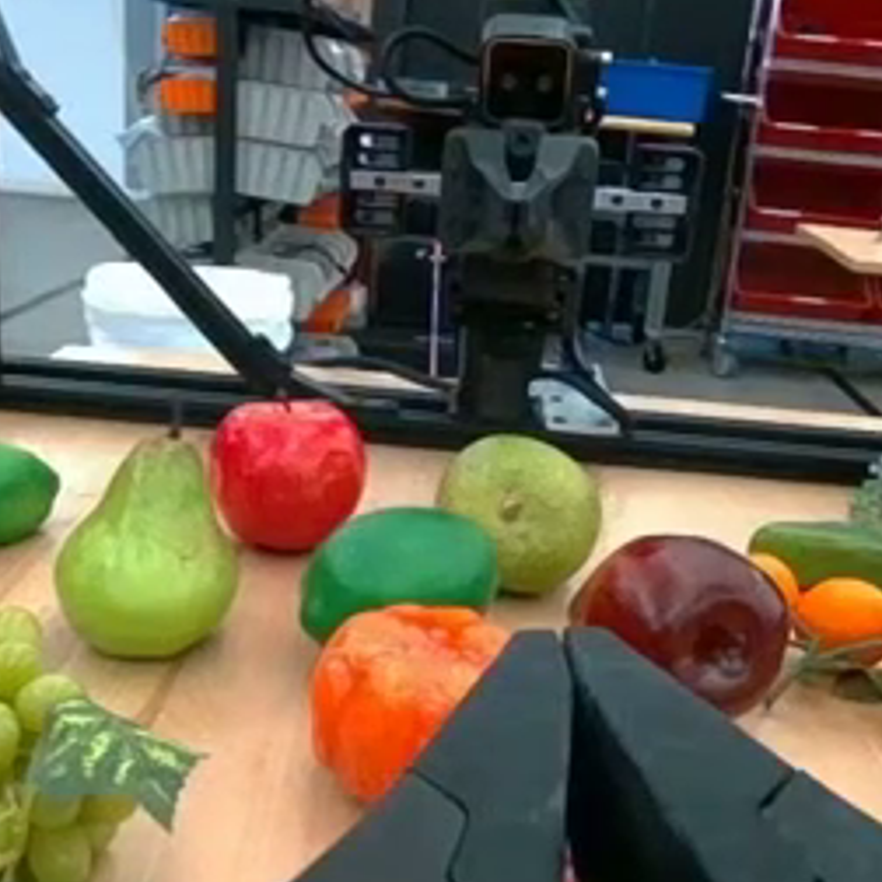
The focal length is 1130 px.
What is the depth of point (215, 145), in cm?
259.0
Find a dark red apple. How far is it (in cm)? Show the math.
Position in the image: (677, 593)
Edges: (608, 560), (783, 662)
Span in the image = sqrt((783 - 608)**2 + (662 - 560)**2) = 203 px
True span ~ 7.6 cm
Distance from the camera = focal length * true span / span in the image = 1130 * 7.6 / 203 = 42.3 cm
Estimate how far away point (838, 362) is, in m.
4.663
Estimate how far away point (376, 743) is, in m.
0.355
